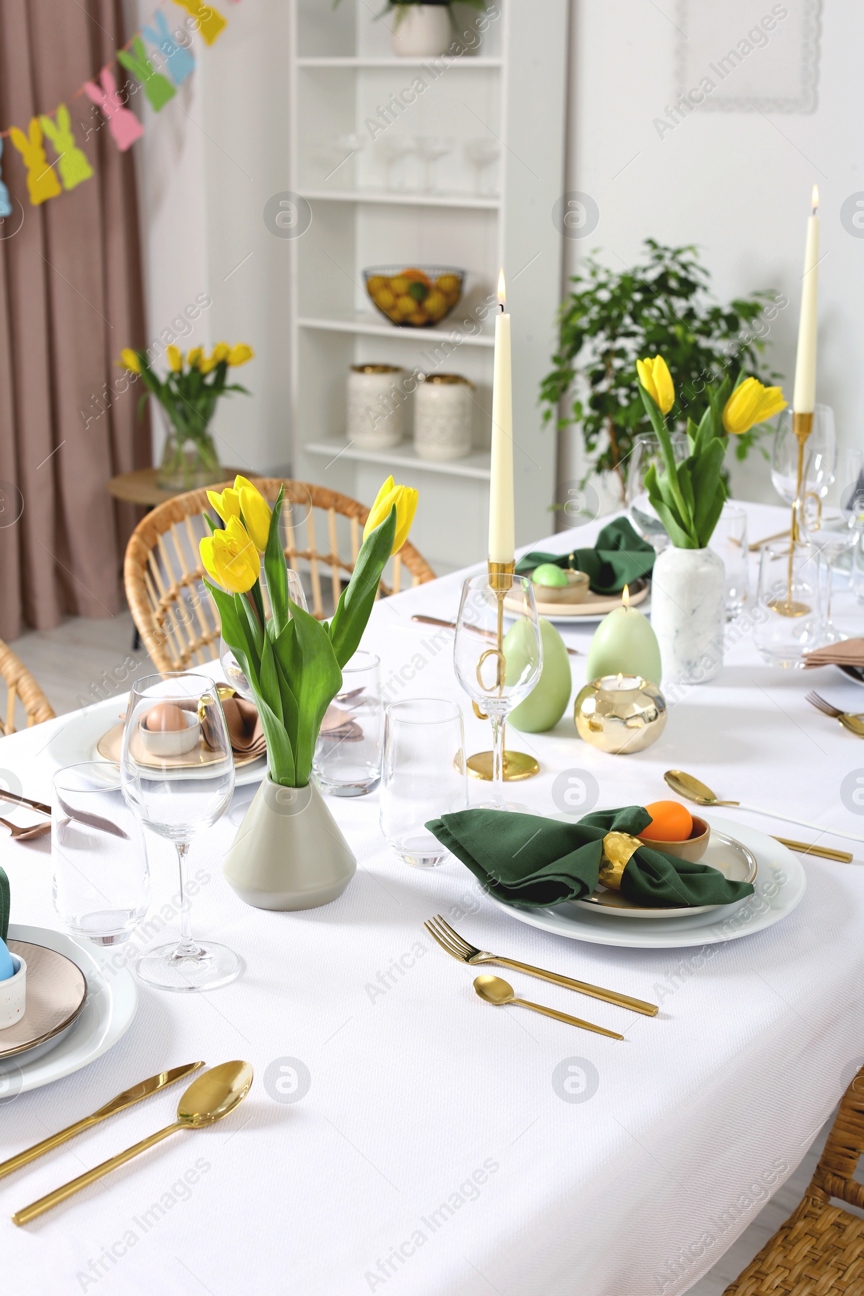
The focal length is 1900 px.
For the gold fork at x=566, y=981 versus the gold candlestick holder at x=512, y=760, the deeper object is the gold candlestick holder.
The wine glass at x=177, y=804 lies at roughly 1.3 m from the camera.
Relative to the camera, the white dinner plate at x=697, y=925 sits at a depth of 1.4 m.
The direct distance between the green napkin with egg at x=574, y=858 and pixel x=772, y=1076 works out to 0.2 m.
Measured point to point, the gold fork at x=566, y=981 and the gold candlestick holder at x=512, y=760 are 0.4 m apart.
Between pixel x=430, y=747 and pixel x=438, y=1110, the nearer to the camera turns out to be pixel x=438, y=1110.
